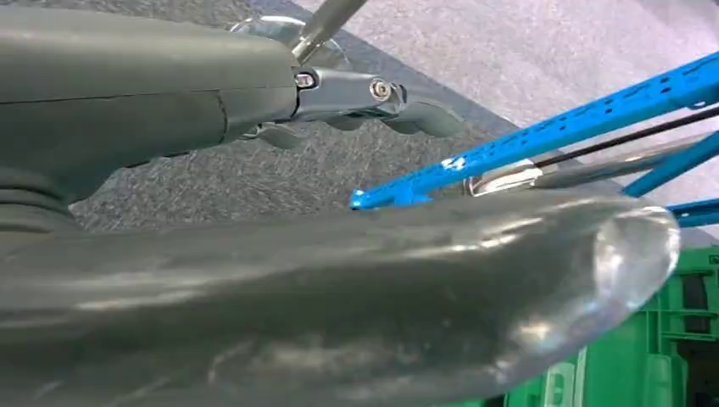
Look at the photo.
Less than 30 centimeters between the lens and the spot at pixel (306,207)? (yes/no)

no

